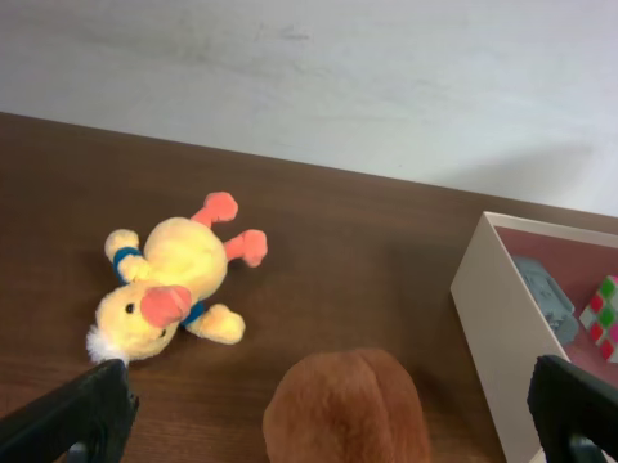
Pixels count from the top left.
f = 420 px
* **proximity winner point (x=291, y=383) vs point (x=92, y=143):** point (x=291, y=383)
* **point (x=40, y=100) depth estimate (centimeters):** 59.2
* **range point (x=53, y=59) to point (x=99, y=162) (centimeters):** 16.9
* **point-to-point distance point (x=582, y=317)–point (x=291, y=383) (centimeters):** 32.6
* **point-to-point distance point (x=310, y=79)–point (x=40, y=100) (centimeters):** 37.1
